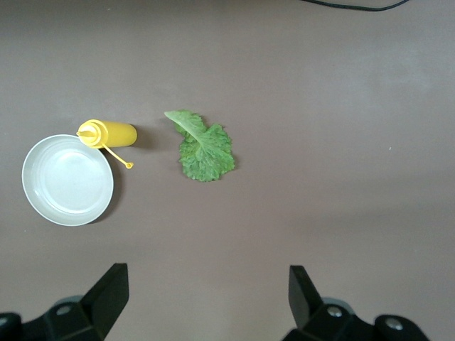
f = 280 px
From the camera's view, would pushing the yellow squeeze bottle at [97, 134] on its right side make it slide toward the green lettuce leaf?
No
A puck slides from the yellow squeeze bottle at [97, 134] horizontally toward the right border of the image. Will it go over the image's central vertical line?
Yes
